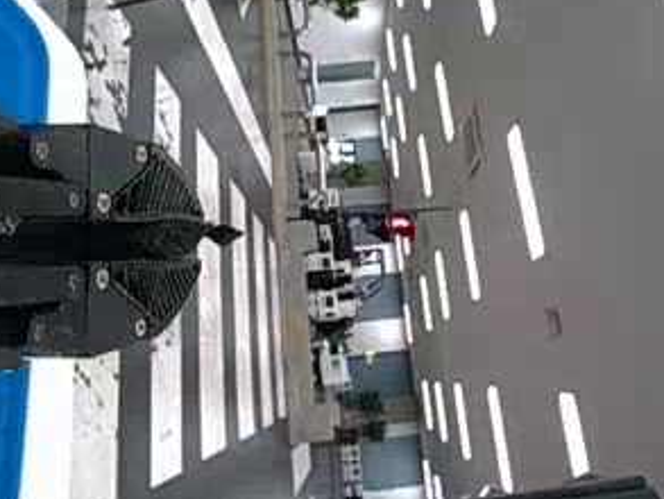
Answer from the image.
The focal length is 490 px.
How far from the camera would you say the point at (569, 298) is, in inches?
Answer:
148.0
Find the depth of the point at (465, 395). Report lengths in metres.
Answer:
7.689
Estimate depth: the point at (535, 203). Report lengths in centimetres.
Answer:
426.4
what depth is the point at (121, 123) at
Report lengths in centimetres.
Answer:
232.5
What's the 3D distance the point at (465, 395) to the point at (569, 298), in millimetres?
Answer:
4386
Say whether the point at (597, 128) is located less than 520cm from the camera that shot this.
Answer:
yes
